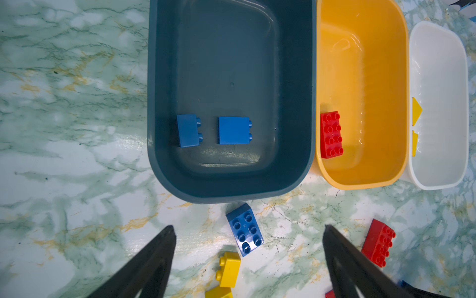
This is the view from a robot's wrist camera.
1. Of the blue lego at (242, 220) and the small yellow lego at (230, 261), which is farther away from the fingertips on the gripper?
the small yellow lego
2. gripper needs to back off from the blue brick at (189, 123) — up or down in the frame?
down
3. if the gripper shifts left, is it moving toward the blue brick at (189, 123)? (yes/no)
yes
